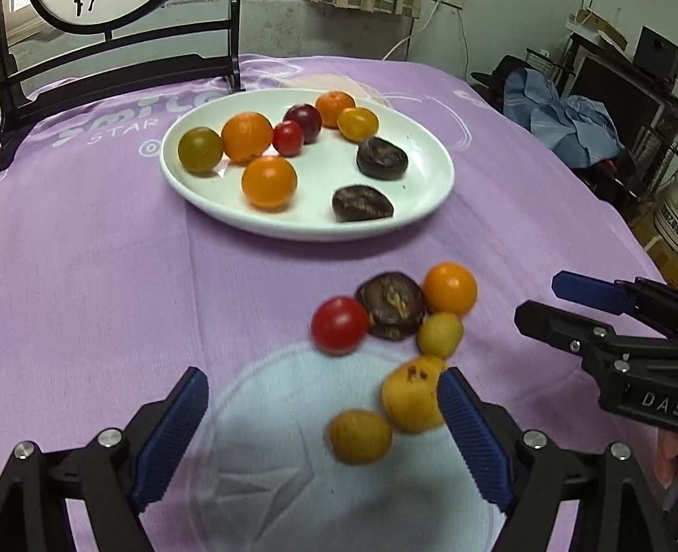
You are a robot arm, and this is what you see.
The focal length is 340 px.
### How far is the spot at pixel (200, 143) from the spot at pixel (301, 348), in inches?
About 7 inches apart.

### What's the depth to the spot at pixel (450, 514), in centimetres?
About 13 centimetres.

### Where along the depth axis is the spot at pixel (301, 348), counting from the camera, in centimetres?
Close to 18 centimetres.

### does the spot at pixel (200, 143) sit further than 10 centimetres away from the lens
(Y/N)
Y

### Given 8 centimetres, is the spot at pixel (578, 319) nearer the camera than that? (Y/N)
N

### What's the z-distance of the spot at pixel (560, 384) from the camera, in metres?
That's 0.18 metres.

